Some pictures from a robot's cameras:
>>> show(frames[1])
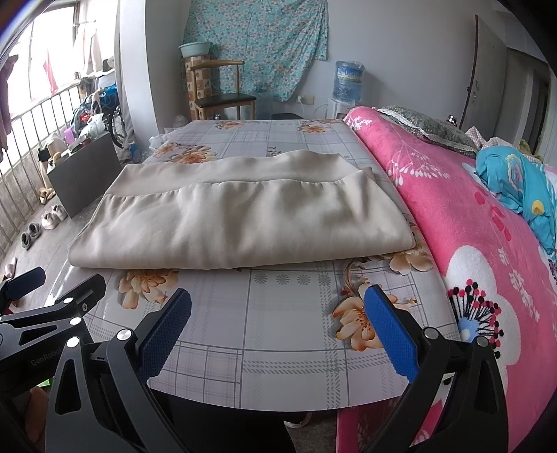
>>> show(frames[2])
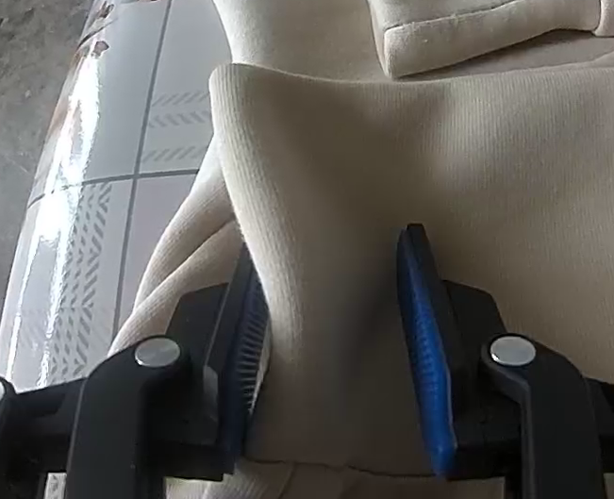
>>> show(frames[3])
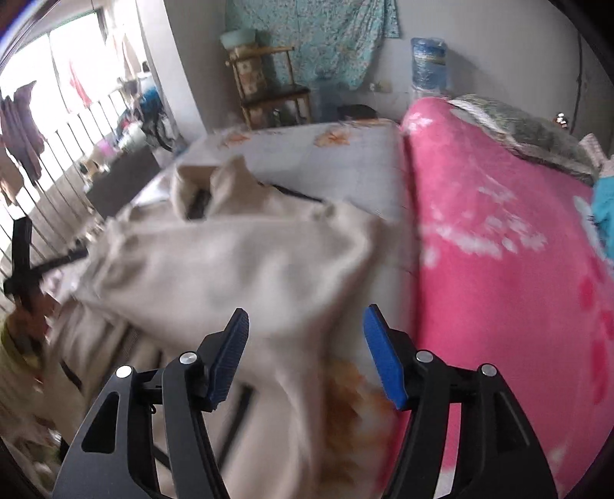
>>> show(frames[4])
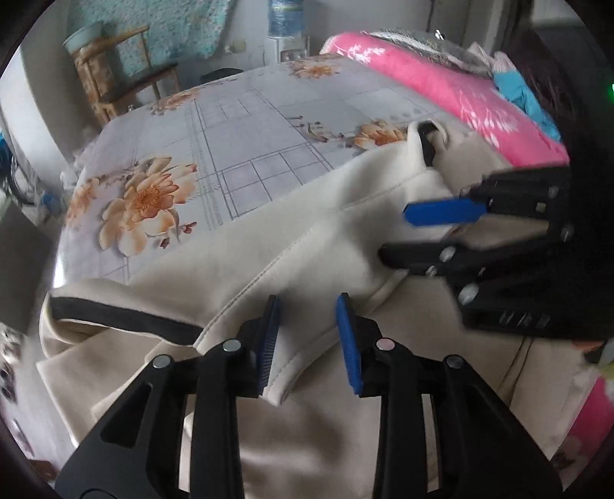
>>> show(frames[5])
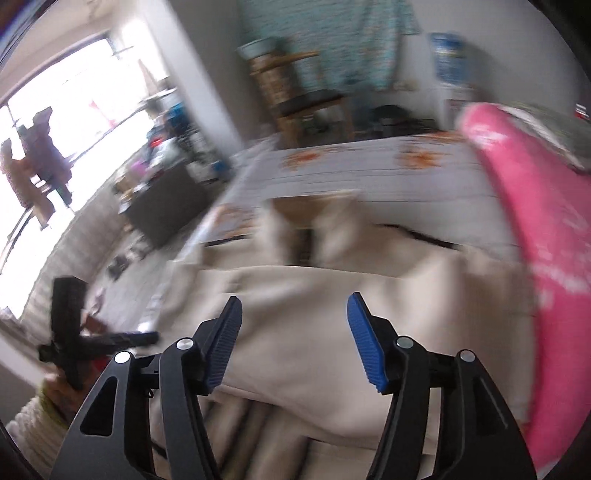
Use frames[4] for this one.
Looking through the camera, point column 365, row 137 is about 23.7 cm away.
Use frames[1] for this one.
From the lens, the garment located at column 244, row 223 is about 25.2 cm away.
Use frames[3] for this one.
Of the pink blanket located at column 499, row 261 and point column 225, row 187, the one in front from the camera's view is the pink blanket located at column 499, row 261.
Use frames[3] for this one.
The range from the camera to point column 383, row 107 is 153.9 cm.
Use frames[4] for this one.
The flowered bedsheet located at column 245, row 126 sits 25.1 cm from the camera.
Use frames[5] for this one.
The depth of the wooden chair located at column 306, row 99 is 123.1 cm.
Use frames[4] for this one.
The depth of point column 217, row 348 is 7.4 cm.
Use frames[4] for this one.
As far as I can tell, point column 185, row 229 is 17.1 cm from the camera.
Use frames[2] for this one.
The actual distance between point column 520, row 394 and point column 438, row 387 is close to 1.1 cm.
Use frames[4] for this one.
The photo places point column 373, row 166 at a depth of 17.5 cm.
